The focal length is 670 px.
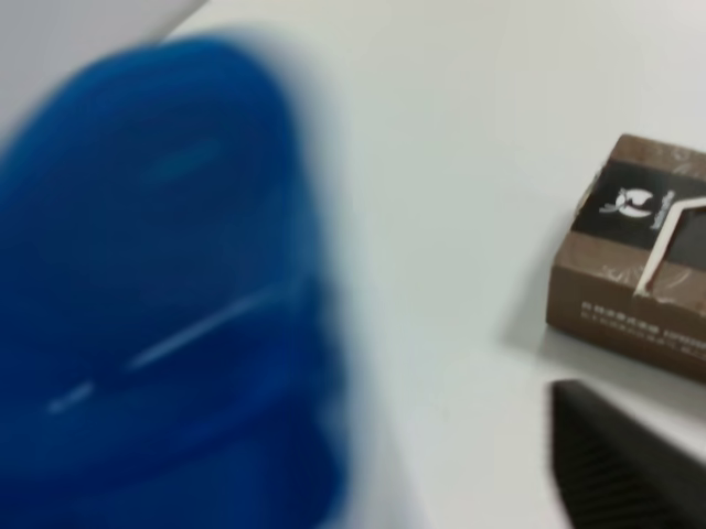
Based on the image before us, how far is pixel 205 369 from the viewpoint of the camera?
0.282 meters

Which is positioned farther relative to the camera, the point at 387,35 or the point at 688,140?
the point at 387,35

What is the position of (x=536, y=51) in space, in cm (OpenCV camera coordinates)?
(10.6, -12.0, 38.8)

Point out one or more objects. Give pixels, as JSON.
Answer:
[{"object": "blurred blue cap", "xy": [167, 287]}]

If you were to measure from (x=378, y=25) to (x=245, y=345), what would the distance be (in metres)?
0.256

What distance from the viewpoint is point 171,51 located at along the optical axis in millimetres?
477

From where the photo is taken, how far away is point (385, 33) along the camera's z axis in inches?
17.18

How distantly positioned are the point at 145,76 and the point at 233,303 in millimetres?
228

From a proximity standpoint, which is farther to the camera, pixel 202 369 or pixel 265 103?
pixel 265 103

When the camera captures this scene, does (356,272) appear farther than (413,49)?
No

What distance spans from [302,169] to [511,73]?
0.130 metres

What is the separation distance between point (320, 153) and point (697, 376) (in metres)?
0.214

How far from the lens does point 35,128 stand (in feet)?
1.433

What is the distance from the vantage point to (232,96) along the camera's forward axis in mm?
421

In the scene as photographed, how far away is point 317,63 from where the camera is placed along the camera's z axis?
42.9cm

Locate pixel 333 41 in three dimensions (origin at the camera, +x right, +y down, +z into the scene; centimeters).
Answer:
(-1.2, -14.4, 44.3)

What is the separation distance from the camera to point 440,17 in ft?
1.432

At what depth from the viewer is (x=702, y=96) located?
0.329m
